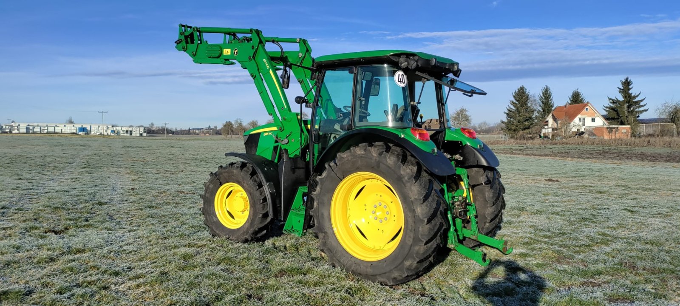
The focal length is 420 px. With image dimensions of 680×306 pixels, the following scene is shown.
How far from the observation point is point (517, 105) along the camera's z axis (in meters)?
62.3

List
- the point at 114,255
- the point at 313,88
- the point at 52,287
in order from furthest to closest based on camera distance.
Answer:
the point at 313,88, the point at 114,255, the point at 52,287

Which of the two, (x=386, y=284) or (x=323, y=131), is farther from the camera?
(x=323, y=131)

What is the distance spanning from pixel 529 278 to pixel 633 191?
8923 mm

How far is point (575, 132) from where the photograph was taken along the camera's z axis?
63.8 m

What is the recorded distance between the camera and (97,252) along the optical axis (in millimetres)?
5184

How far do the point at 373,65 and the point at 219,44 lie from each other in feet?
9.52

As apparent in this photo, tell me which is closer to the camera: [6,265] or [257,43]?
[6,265]

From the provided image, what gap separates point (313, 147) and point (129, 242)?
111 inches

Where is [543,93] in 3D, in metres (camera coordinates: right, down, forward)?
(34.98, -10.18, 72.62)

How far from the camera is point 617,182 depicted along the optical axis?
13.4 metres

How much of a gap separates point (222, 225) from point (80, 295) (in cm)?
225

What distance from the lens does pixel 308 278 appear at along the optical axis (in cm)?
443

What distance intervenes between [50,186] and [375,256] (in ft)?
33.2

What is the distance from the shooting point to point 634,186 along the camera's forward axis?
40.9 ft

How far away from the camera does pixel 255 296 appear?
4.01m

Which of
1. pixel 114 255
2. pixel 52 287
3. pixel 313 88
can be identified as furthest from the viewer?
pixel 313 88

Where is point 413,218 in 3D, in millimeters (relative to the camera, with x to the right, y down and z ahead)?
(701, 627, 4043)

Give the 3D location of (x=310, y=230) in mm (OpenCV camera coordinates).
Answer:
(-461, 1201, 6516)

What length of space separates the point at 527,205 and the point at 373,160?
253 inches

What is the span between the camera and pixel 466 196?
194 inches

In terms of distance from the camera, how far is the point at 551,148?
128 feet

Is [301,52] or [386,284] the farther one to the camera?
[301,52]
